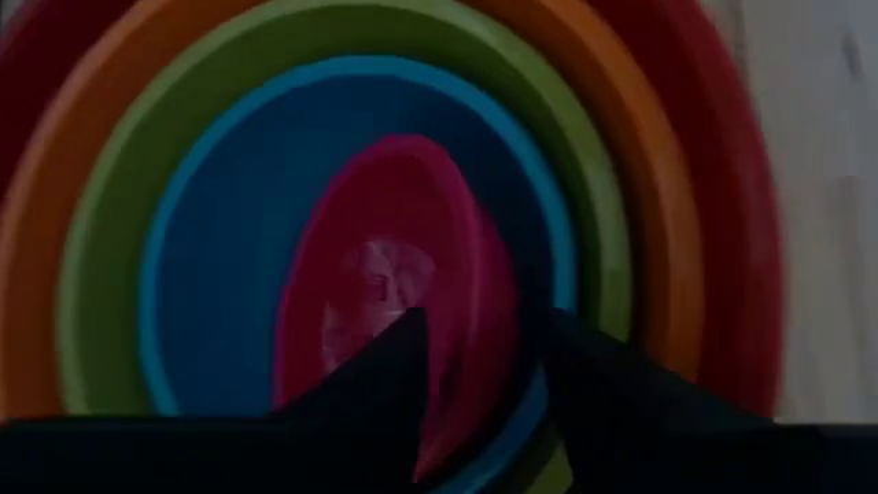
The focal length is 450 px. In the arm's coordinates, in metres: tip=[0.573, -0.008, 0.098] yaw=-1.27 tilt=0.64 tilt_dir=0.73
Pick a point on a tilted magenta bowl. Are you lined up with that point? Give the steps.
Tilted magenta bowl: at (391, 295)
Spot straight below the gripper: (484, 324)
Gap right in the picture ≈ -0.032 m
Gap up in the picture ≈ 0.010 m
Picture right, in the arm's axes = (cos(yaw), sin(yaw)) = (cos(-1.27), sin(-1.27)) = (0.296, -0.955)
Picture up, in the arm's axes = (-sin(yaw), cos(yaw)) = (0.955, 0.296)
Move = gap right * picture right + gap up * picture up = -0.032 * (0.296, -0.955) + 0.010 * (0.955, 0.296) = (0.000, 0.034) m
Target = tip + move = (0.573, -0.008) + (0.000, 0.034) = (0.573, 0.026) m
Distance to move = sqrt(0.000^2 + 0.034^2) = 0.034 m
Lined up (within 0.02 m)? 0.034 >= 0.02, so no
